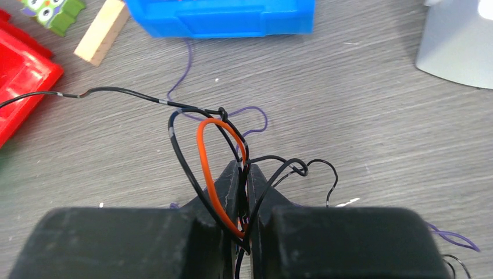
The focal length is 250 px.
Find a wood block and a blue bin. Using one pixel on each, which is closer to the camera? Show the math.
Wood block: pixel (107, 25), depth ≈ 27.0 cm
Blue bin: pixel (171, 18), depth ≈ 21.0 cm
Depths: 21.0 < 27.0
Closer: blue bin
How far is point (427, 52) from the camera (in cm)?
20.2
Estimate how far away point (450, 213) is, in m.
0.196
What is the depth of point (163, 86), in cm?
26.2
